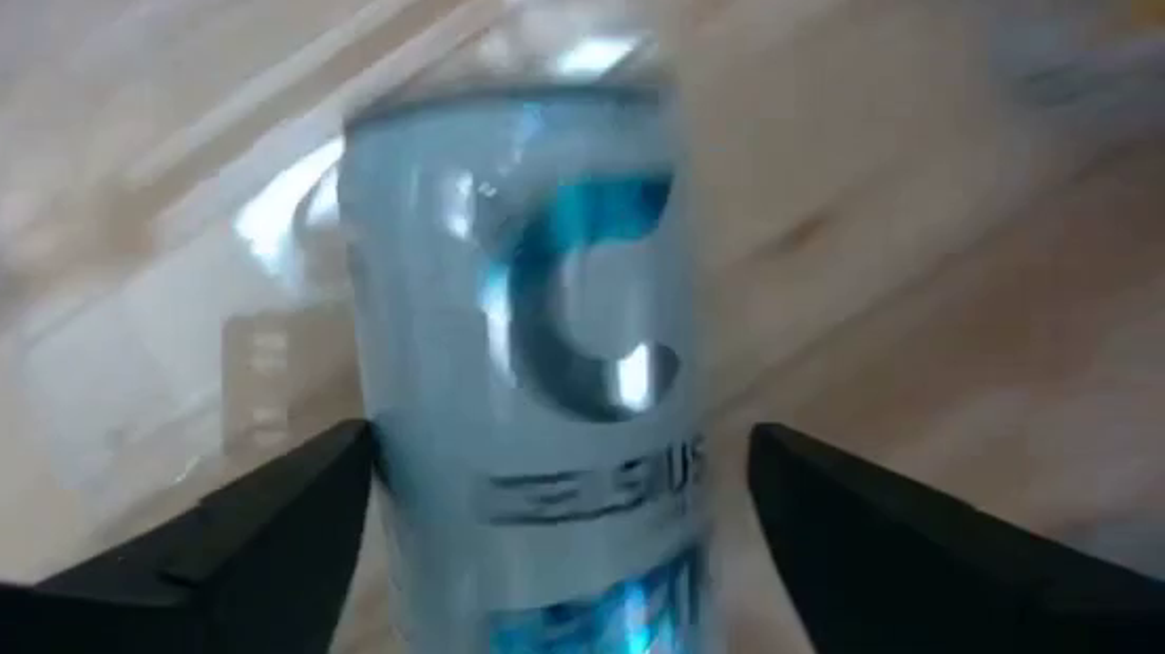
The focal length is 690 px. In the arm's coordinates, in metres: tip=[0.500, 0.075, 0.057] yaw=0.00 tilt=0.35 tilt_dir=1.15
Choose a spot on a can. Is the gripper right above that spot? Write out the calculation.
Can: at (511, 195)
Going straight down, the gripper lands at: (559, 454)
Gap right in the image ≈ -0.010 m
Gap up in the image ≈ 0.039 m
Image right, in the arm's axes = (cos(yaw), sin(yaw)) = (cos(0.00), sin(0.00)) = (1.000, 0.000)
Image up, in the arm's axes = (-sin(yaw), cos(yaw)) = (0.000, 1.000)
Move = gap right × image right + gap up × image up = -0.010 × (1.000, 0.000) + 0.039 × (0.000, 1.000) = (-0.010, 0.039) m
Target = tip + move = (0.500, 0.075) + (-0.010, 0.039) = (0.490, 0.114) m
Length of the move = √((-0.010)² + 0.039²) = 0.040 m
Lined up (within 0.02 m)? 0.040 ≥ 0.02, so no
